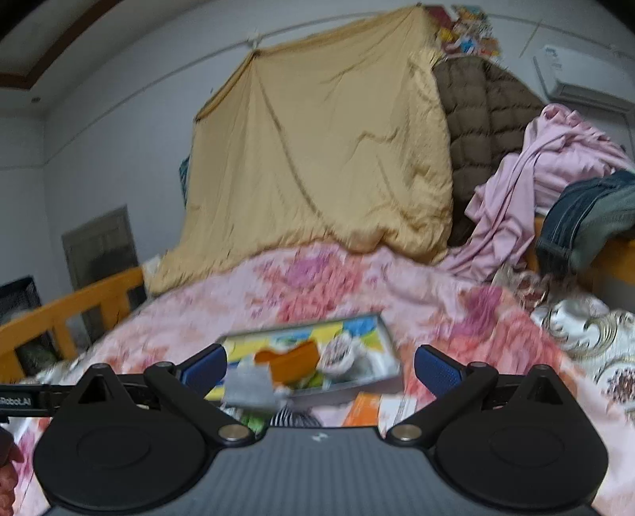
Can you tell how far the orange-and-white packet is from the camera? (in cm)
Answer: 31.7 cm.
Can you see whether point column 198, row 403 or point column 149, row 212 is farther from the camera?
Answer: Point column 149, row 212.
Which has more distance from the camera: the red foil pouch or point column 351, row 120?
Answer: The camera can't see the red foil pouch from here.
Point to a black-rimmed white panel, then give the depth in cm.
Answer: I'd need a view that shows the black-rimmed white panel, and this one doesn't.
